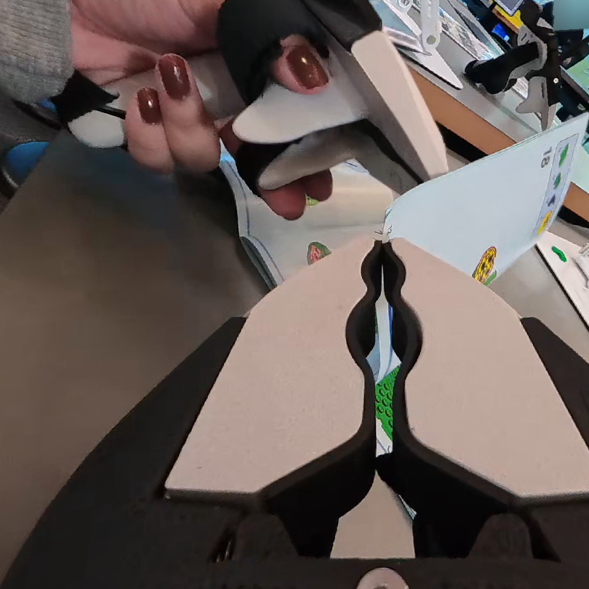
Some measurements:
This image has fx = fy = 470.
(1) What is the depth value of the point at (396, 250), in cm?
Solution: 11.4
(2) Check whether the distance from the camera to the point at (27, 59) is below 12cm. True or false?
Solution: False
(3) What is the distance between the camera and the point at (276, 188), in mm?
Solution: 194
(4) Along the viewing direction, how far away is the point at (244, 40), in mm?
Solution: 159
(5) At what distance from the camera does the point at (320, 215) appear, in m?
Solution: 0.282
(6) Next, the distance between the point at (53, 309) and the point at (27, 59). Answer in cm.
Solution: 8.7
